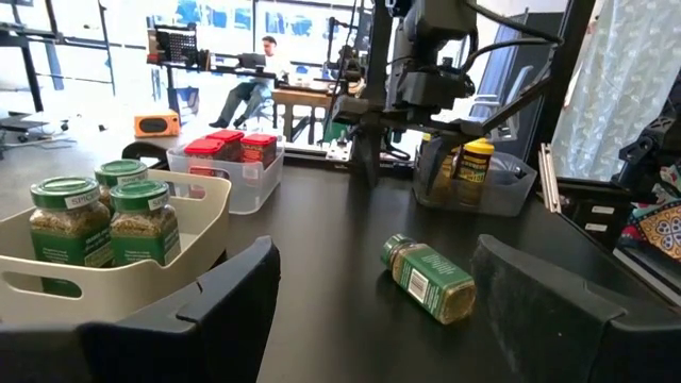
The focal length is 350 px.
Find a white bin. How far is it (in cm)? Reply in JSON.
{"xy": [119, 288], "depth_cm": 26.2}
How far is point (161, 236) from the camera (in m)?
0.316
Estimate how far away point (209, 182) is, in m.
0.416
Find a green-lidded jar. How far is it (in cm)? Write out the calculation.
Location: (431, 278)
Edges: (384, 245), (470, 310)
Apparent size = sqrt((470 - 384)^2 + (310 - 245)^2) = 108 px
True size ≈ 11.0 cm
Distance from the camera = focal length * true size / apparent size = 350 * 11.0 / 108 = 35.6 cm
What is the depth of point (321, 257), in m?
0.435
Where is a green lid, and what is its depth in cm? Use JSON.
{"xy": [62, 192], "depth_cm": 28.2}
